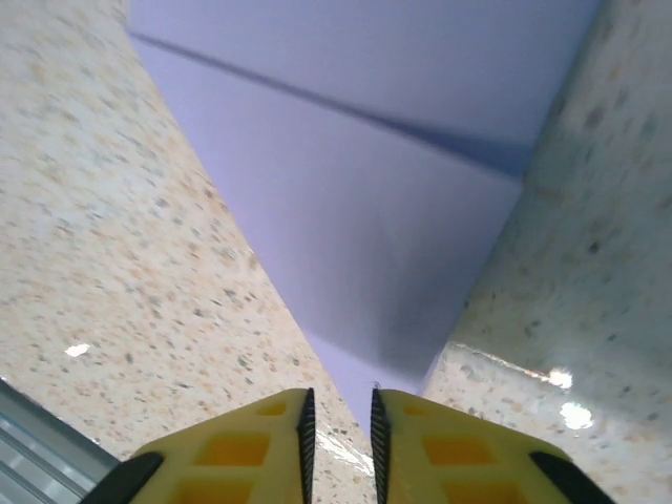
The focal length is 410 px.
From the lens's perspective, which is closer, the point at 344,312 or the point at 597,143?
the point at 597,143

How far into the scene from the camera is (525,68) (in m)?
0.083

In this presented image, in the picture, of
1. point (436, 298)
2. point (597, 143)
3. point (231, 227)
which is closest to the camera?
point (597, 143)

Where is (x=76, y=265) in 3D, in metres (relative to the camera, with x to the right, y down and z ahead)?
(-0.106, 0.004, 0.165)

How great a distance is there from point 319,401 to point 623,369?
3.36 inches

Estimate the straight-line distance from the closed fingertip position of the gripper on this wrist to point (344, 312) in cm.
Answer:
3.1

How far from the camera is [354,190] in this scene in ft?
0.339

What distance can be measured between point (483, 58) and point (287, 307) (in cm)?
8.5

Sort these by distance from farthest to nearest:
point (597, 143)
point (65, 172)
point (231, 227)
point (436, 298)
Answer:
point (65, 172), point (231, 227), point (436, 298), point (597, 143)

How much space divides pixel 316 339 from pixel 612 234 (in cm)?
8.2

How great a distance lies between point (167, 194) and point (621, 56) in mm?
126

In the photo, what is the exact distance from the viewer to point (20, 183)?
0.539 ft

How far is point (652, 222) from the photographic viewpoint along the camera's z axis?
0.085 meters

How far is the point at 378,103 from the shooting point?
0.309 feet

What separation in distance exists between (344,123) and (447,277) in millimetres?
45

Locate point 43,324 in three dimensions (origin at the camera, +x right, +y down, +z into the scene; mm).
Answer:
(-135, 32, 187)

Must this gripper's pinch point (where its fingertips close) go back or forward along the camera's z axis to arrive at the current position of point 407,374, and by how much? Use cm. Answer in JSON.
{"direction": "forward", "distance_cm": 2.4}

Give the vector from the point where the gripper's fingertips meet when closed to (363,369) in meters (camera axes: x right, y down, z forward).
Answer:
(0.006, -0.001, 0.029)

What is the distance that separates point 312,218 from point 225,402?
3.33 inches

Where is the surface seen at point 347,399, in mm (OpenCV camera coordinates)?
(3, 45, 129)

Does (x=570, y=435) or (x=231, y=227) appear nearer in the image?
(x=570, y=435)

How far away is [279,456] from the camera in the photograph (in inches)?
2.49

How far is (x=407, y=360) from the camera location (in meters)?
0.115

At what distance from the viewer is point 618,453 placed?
101 mm

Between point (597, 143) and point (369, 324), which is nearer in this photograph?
point (597, 143)

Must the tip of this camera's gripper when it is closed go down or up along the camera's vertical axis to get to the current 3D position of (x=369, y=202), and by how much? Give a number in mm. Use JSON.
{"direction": "up", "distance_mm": 48}

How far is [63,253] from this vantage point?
0.166m
